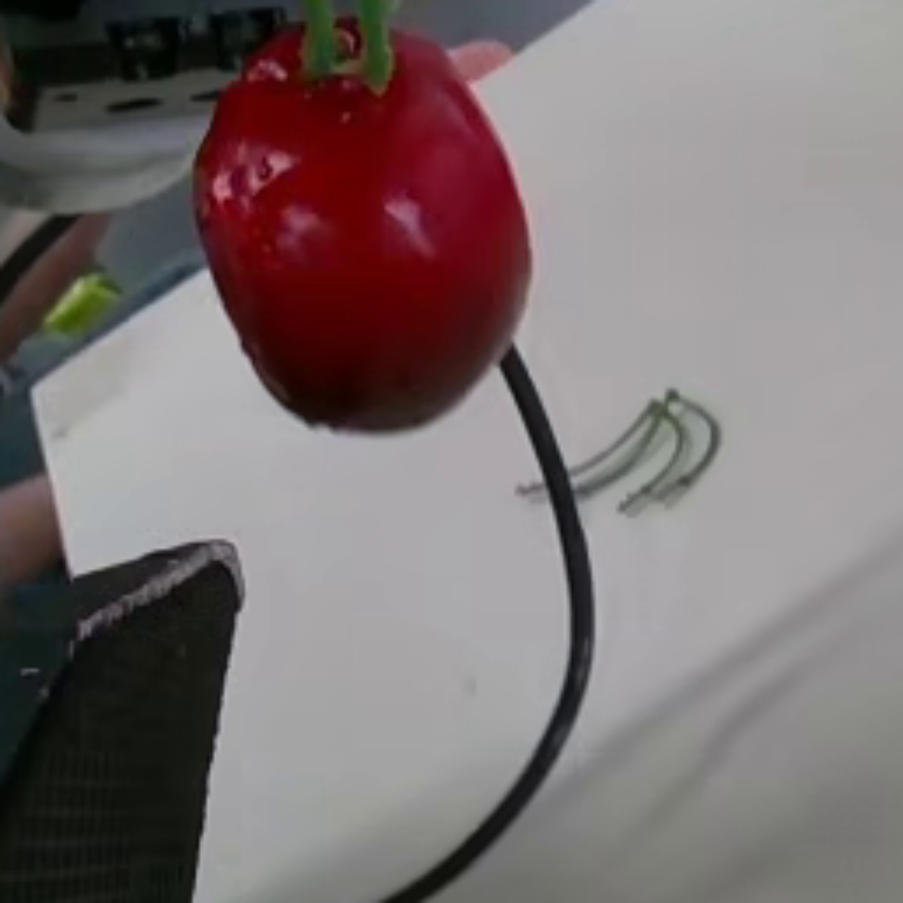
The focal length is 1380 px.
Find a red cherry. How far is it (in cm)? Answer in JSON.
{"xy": [362, 229], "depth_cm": 10.4}
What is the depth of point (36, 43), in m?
0.13
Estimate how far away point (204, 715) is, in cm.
9.2
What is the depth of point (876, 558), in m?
0.34
